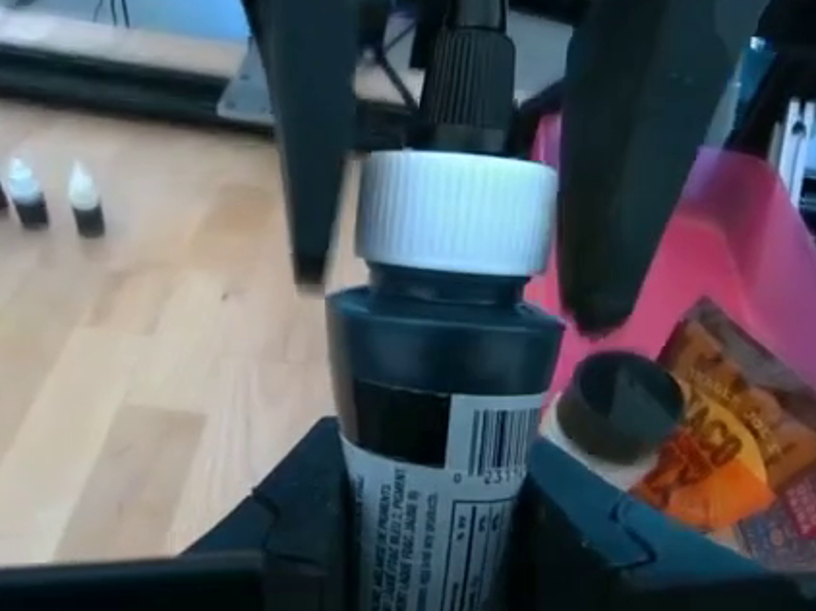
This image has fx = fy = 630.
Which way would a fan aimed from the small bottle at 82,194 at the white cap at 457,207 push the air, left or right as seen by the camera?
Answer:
right
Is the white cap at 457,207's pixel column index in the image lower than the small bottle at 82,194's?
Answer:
no
